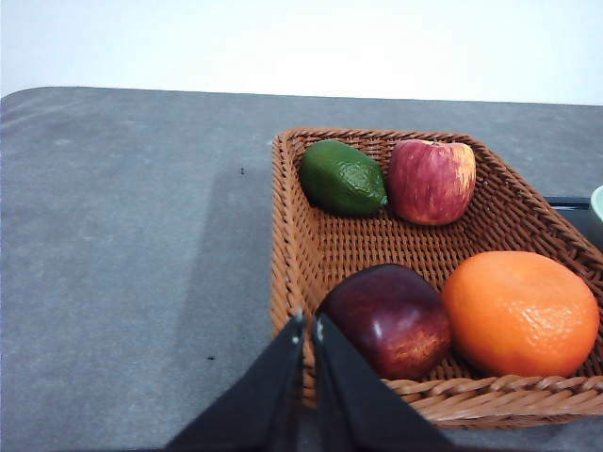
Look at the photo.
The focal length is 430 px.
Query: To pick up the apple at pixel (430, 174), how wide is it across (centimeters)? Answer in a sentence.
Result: For the apple at pixel (430, 174), the width is 6.8 centimeters.
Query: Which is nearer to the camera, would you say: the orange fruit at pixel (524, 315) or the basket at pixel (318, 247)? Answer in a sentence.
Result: In the depth comparison of the orange fruit at pixel (524, 315) and the basket at pixel (318, 247), the closer one is the orange fruit.
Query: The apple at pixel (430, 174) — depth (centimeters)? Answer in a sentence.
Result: The distance between the lens and the apple at pixel (430, 174) is 33.0 centimeters.
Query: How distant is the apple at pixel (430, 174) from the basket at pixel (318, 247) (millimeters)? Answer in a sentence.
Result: Going straight from the basket at pixel (318, 247) to the apple at pixel (430, 174) covers 102 millimeters.
